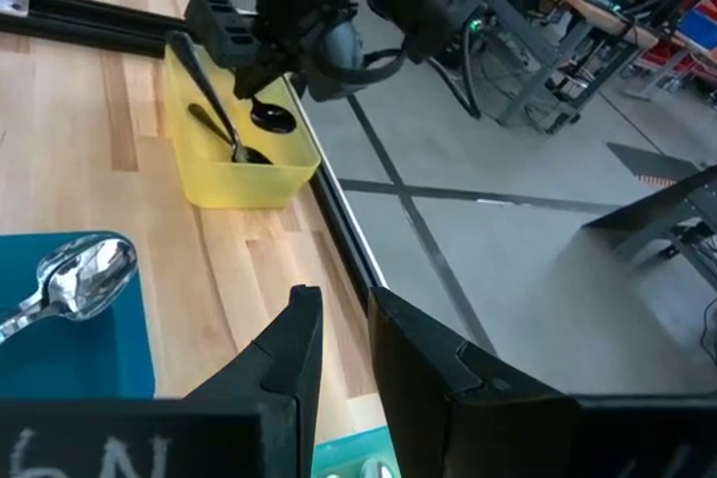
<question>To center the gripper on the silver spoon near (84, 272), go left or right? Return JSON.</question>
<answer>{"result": "left"}</answer>
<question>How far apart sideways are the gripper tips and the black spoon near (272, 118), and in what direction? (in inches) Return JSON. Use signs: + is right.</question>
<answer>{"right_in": -2.0}</answer>
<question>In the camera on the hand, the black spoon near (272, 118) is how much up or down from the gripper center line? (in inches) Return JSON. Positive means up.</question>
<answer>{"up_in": 0.6}</answer>
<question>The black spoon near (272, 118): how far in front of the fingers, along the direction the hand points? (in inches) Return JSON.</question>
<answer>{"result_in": 13.9}</answer>
